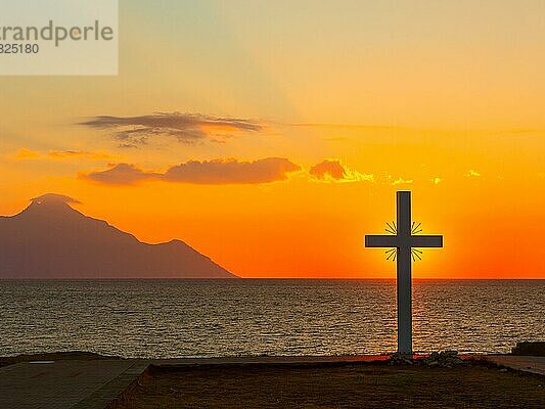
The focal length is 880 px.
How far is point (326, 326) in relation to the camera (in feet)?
252

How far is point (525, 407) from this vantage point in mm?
15640

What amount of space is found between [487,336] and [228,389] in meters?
52.2

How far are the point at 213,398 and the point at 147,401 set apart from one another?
1.36m

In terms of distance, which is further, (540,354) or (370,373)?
(540,354)

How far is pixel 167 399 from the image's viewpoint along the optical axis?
16.9 meters

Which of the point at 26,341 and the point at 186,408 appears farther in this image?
the point at 26,341

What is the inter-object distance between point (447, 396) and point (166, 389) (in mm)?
5809

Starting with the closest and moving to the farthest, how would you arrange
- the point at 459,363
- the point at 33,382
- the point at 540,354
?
the point at 33,382
the point at 459,363
the point at 540,354

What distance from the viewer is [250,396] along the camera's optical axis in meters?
17.5

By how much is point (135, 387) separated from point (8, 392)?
2619 mm

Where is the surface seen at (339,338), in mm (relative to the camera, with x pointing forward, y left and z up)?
(64196, -4904, -9772)

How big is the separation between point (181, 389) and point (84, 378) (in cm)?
232

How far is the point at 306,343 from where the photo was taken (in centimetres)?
6075

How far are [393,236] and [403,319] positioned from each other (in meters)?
2.33

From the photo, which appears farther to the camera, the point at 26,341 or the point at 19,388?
the point at 26,341

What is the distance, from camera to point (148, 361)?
79.2 feet

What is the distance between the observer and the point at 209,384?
766 inches

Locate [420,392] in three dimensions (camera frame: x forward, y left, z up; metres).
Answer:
(17.72, -2.97, -3.76)

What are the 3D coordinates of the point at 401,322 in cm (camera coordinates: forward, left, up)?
(2444, -356, -327)

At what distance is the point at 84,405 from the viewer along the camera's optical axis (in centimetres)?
1440

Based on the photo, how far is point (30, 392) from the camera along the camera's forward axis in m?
17.0

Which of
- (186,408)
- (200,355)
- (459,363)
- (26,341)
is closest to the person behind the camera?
(186,408)
